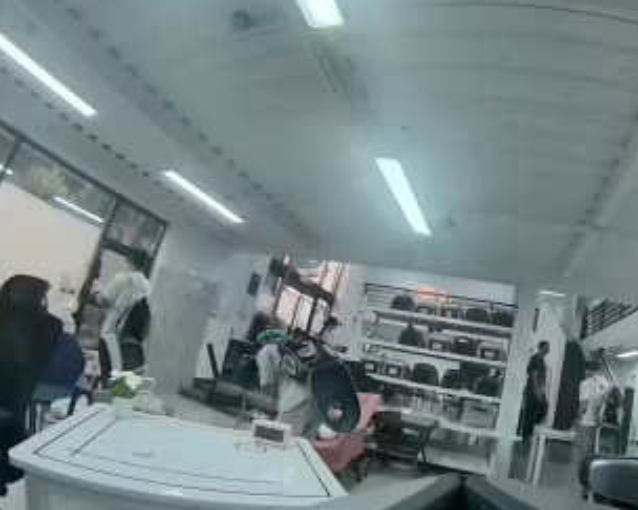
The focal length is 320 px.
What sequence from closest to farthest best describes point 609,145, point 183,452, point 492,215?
point 183,452 → point 609,145 → point 492,215

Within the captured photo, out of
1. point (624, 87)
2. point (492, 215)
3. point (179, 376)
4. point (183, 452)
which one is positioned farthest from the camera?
point (179, 376)

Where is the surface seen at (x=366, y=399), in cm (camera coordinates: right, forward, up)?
(38.9, 291.2, -140.0)

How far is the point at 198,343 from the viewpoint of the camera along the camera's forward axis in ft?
18.144

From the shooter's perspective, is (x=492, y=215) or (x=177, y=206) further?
(x=177, y=206)

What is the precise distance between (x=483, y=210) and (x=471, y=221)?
0.971 feet

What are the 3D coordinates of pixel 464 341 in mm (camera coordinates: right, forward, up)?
(1733, 3499, -1035)

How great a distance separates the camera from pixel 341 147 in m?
3.025

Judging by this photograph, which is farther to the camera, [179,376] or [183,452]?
[179,376]

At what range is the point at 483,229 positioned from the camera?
132.58 inches

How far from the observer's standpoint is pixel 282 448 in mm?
1050

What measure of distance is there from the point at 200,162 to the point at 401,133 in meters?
2.188

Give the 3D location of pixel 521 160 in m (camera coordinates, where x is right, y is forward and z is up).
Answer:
(1.513, 2.186, 0.837)

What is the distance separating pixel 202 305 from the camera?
18.454 feet

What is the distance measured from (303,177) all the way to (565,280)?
3.535 meters

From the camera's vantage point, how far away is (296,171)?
3.658 meters

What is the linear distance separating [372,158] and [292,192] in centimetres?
141.0

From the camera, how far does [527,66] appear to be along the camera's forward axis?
4.935ft

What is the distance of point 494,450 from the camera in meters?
2.866

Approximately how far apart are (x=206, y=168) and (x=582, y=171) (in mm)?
3643

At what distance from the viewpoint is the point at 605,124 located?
1492 millimetres

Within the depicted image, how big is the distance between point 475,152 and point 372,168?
1.053m

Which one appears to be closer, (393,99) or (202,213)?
(393,99)
